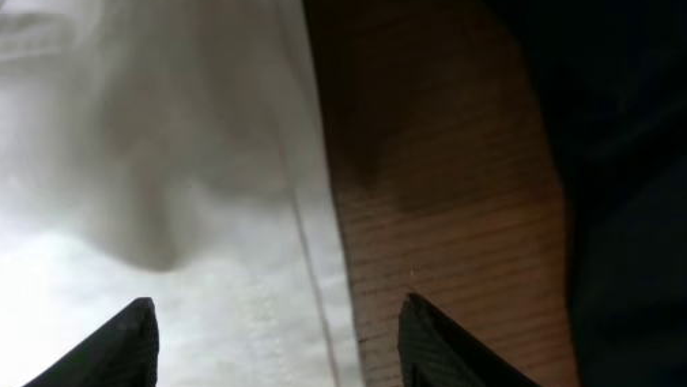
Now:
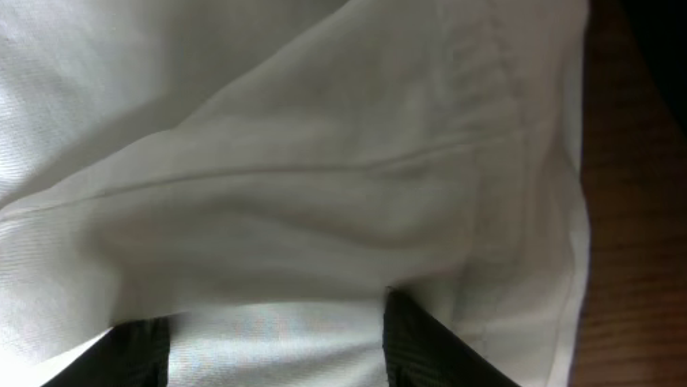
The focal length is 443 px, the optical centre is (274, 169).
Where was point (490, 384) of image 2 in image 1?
on the gripper
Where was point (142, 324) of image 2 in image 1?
on the gripper
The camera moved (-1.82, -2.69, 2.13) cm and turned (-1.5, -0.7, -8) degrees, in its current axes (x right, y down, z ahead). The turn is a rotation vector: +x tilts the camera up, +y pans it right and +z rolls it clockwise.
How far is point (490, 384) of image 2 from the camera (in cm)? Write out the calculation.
In image 1: it moves with the camera, so can't triangulate
Estimated depth ≈ 5.9 cm
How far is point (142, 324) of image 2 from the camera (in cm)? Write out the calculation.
In image 1: it moves with the camera, so can't triangulate
Estimated depth ≈ 7.9 cm
